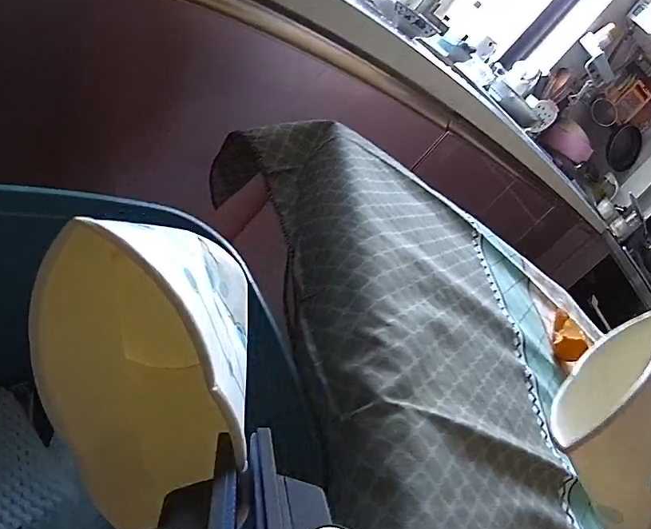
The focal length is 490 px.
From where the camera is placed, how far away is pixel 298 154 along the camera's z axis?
1.319 ft

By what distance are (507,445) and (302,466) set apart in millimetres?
110

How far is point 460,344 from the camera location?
0.930 feet

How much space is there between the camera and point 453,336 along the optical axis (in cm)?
28.4

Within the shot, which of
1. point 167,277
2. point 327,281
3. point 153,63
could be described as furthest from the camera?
point 153,63

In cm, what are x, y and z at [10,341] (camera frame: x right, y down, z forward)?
(-19.5, 4.5, 25.9)

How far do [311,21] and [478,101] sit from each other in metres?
0.37

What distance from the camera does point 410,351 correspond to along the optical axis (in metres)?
0.23

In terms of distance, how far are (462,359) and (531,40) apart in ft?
6.59

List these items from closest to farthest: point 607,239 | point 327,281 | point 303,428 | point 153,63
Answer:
point 303,428
point 327,281
point 153,63
point 607,239

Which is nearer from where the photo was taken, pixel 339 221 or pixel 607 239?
pixel 339 221

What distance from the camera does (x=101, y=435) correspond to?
0.13 m

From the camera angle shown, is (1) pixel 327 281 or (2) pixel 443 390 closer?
(2) pixel 443 390

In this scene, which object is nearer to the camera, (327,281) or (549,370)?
(327,281)

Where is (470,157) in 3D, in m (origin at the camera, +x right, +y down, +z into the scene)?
(0.270, -0.199, 0.872)

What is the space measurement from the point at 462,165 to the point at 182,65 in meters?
0.59

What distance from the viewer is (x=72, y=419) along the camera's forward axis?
12.8 cm

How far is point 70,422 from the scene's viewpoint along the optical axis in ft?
0.42

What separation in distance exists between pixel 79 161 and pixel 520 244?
1.28 m

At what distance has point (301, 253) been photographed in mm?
319

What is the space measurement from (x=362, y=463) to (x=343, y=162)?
23.0 cm

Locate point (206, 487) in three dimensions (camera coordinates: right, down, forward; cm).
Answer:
(-2.4, 4.7, 9.3)

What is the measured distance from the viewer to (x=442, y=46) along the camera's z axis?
1.35 meters
